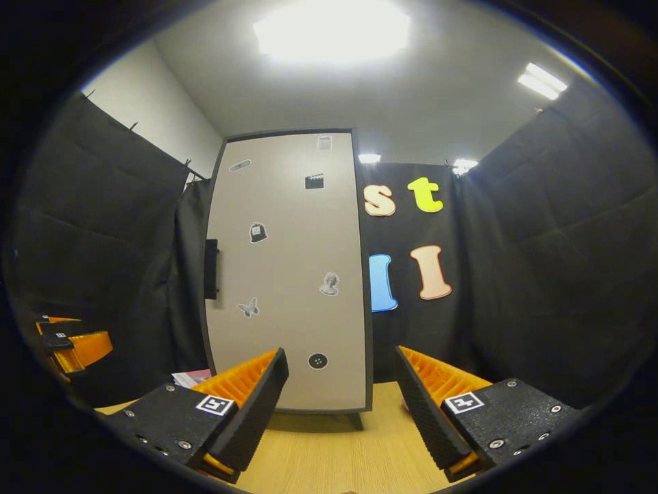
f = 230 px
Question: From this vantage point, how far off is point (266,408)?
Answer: about 9.1 centimeters

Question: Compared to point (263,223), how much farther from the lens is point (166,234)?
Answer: about 58.7 centimeters

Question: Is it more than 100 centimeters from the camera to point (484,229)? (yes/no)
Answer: no

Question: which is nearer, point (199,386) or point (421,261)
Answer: point (199,386)

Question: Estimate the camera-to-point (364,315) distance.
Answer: about 43.8 centimeters

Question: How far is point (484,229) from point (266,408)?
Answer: about 91.9 centimeters

